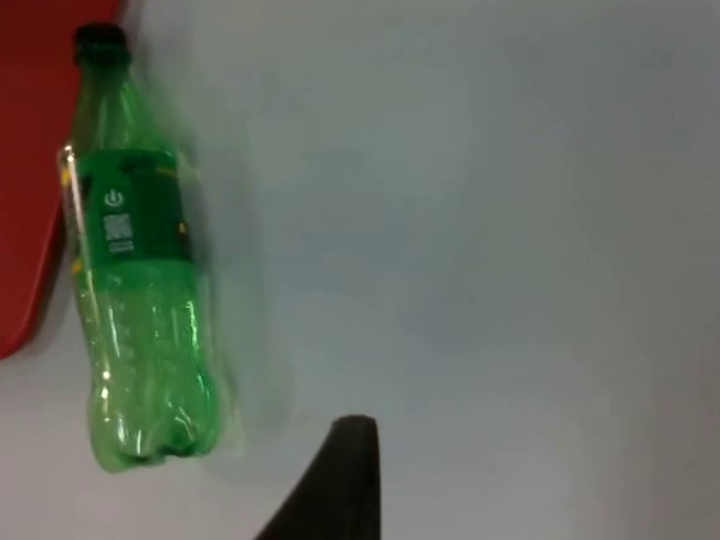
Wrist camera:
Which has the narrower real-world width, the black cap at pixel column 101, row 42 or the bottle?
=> the black cap
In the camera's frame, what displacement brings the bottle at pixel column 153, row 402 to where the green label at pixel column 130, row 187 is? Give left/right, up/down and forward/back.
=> left: 0.7 inches, up: 4.2 inches, forward: 0.6 inches
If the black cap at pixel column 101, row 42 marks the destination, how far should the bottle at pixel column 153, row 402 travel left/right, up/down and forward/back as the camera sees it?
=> left: 1.8 inches, up: 7.5 inches, forward: 2.2 inches
